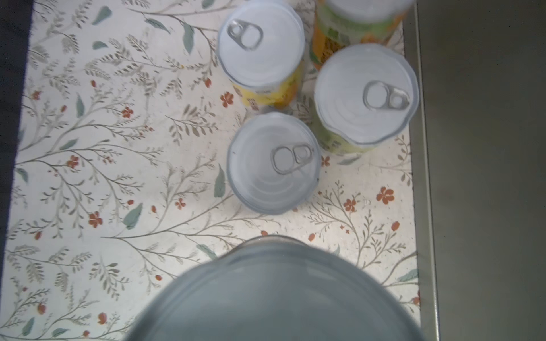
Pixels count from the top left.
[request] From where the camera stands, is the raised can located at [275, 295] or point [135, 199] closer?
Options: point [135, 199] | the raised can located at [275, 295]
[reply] the raised can located at [275, 295]
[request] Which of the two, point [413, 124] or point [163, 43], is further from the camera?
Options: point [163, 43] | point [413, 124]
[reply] point [163, 43]
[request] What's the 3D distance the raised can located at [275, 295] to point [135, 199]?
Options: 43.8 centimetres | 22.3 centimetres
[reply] 22.3 centimetres
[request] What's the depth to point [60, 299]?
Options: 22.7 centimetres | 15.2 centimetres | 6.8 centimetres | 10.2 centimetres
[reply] 22.7 centimetres
